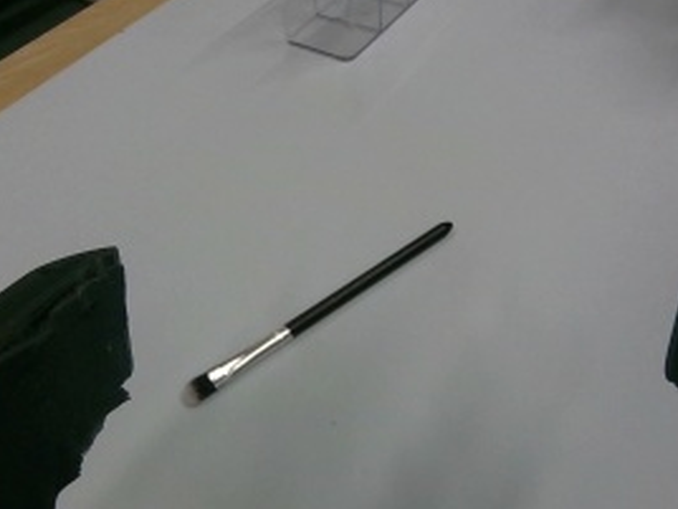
The camera sees the point at (623,416) at a depth of 8.8 inches.
The camera sees the point at (552,117) at a depth of 13.4 inches.
The camera sees the point at (287,388) at a depth of 9.6 inches.
The camera sees the point at (31,297) at a depth of 2.8 inches.
The camera sees the point at (320,251) at a depth of 11.4 inches.
